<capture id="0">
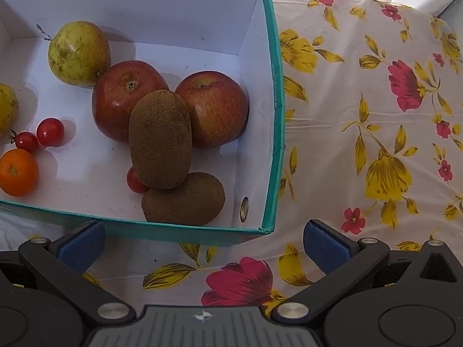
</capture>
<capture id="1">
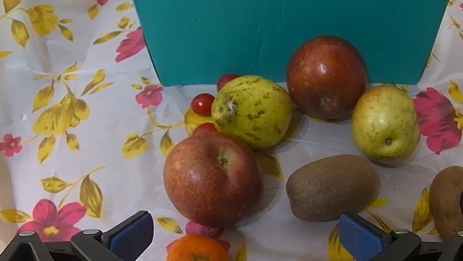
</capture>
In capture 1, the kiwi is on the right.
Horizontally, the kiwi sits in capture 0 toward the left.
